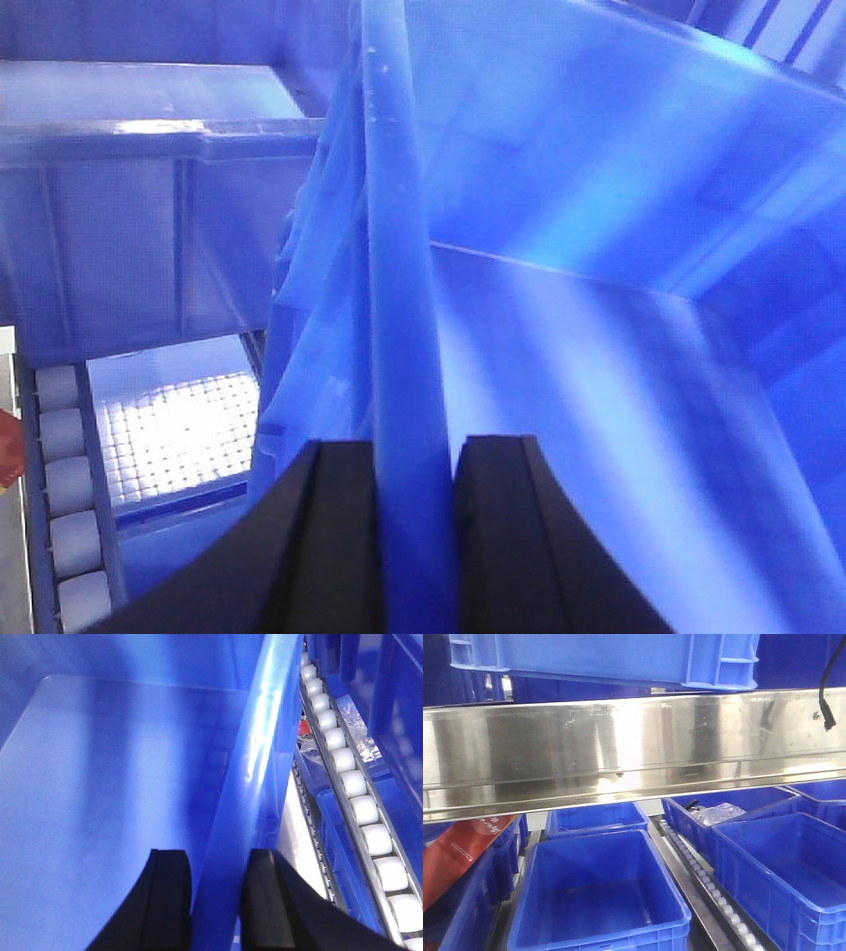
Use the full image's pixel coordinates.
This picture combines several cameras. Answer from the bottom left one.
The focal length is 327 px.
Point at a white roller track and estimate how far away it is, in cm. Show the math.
Position in the image: (357, 793)
Edges: (350, 770), (357, 796)
Span in the image = √((357 - 350)² + (796 - 770)²) = 27 px
True span ≈ 3.2 cm
Distance = focal length · true span / span in the image = 327 · 3.2 / 27 = 38.8 cm
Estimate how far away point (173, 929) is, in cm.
7.4
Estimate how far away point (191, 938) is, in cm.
9.4
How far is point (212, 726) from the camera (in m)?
0.335
